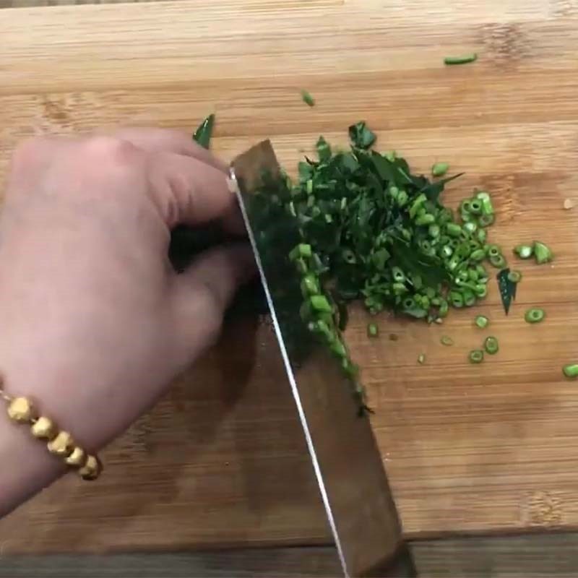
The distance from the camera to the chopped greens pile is 56 cm.
